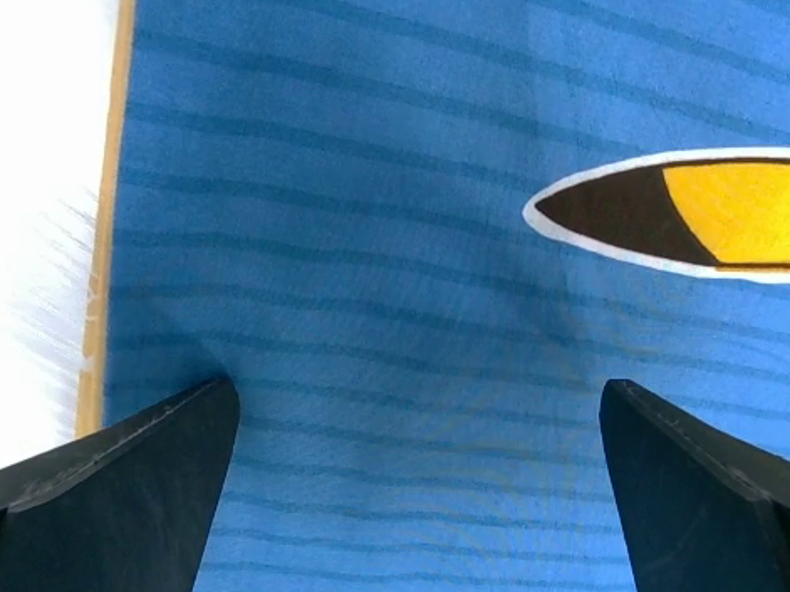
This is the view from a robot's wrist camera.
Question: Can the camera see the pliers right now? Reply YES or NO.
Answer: NO

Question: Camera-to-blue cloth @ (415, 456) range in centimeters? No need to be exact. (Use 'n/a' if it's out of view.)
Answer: 16

